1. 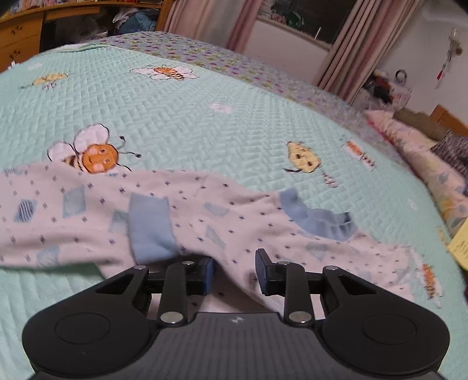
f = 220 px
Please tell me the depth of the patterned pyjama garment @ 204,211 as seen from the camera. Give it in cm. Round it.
20
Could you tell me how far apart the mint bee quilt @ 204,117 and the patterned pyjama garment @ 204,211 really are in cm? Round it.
22
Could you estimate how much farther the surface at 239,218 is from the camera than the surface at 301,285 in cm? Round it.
13
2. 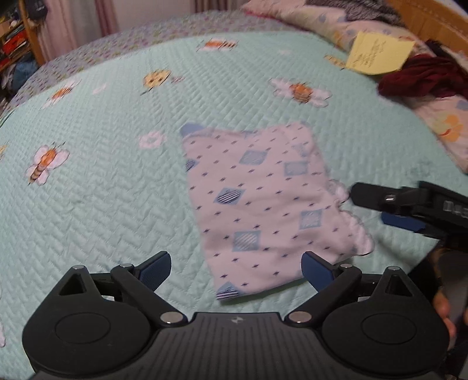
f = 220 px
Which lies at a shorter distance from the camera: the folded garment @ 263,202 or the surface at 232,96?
folded garment @ 263,202
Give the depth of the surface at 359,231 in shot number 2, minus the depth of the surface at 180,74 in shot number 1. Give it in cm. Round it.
-22
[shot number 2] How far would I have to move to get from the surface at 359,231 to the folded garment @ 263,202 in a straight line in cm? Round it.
14
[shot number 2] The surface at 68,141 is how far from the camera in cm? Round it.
36
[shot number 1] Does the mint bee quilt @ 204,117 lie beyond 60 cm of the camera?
Nope.
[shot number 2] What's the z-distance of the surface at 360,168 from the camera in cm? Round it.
32
